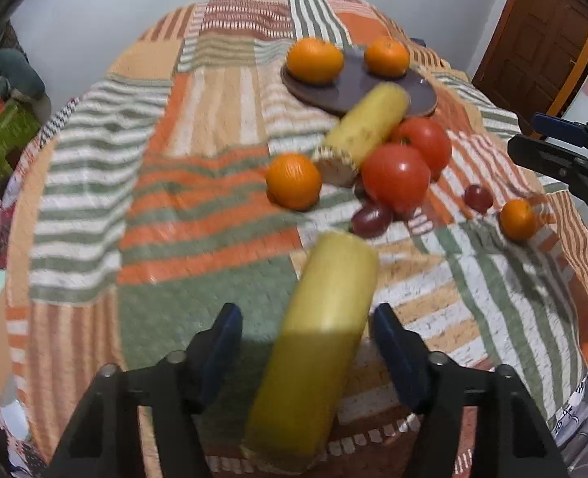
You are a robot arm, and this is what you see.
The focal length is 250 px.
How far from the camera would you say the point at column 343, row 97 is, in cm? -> Roughly 24.7 centimeters
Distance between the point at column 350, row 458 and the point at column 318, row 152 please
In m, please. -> Roughly 0.181 meters
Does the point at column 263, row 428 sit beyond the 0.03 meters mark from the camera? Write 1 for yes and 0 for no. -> 1
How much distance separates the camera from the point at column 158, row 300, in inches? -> Roughly 4.9 inches
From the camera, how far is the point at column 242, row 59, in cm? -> Roughly 29.9 centimeters
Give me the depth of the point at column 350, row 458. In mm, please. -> Roughly 80 millimeters
